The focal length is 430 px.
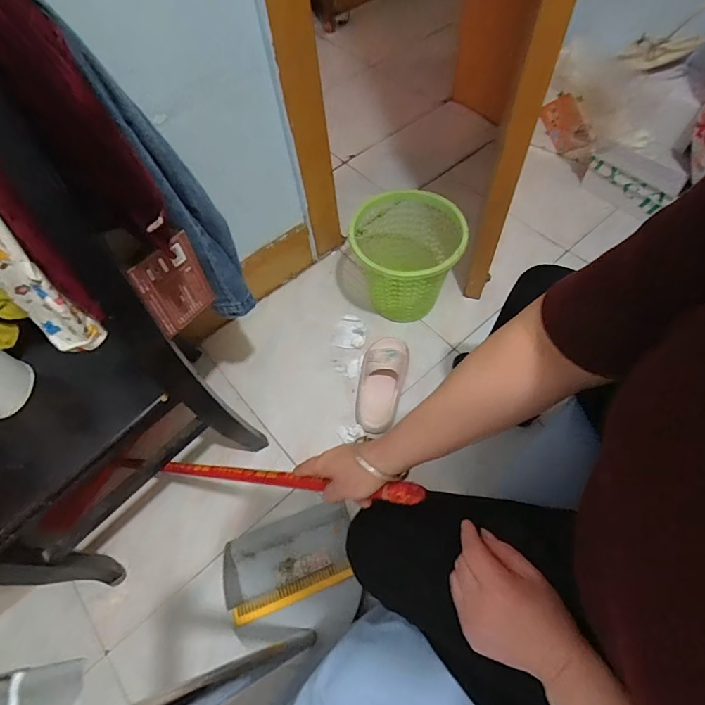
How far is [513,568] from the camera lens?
0.375 meters

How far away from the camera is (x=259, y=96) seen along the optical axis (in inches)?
38.61

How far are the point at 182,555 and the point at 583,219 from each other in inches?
62.00

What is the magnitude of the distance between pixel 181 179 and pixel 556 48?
2.035 feet

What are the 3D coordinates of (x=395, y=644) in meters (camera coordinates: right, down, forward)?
(0.050, 0.329, 0.488)

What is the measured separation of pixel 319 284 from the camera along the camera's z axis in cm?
131.7

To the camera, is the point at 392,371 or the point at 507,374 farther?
the point at 392,371

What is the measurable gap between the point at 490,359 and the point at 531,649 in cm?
24.4

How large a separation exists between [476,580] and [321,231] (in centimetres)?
126.9

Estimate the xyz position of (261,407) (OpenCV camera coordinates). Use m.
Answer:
(-0.234, 0.142, 1.112)

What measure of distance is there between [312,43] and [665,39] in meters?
1.207

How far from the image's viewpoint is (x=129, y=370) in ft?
2.453

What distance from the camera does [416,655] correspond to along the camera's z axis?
0.480 meters

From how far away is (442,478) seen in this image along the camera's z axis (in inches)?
23.73

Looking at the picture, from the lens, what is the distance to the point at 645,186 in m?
1.370

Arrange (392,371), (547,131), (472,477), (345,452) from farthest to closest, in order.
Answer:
1. (547,131)
2. (392,371)
3. (472,477)
4. (345,452)

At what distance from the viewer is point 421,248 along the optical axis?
4.220 feet

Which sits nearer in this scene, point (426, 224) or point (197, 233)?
point (197, 233)

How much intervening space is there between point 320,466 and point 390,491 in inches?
3.50

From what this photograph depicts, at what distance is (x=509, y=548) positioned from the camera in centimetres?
39.8

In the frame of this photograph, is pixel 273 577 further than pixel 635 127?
No

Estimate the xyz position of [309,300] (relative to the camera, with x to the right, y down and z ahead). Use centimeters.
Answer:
(-12.6, -15.6, 127.4)

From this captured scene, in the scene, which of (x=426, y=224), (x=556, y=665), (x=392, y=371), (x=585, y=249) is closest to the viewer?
(x=556, y=665)
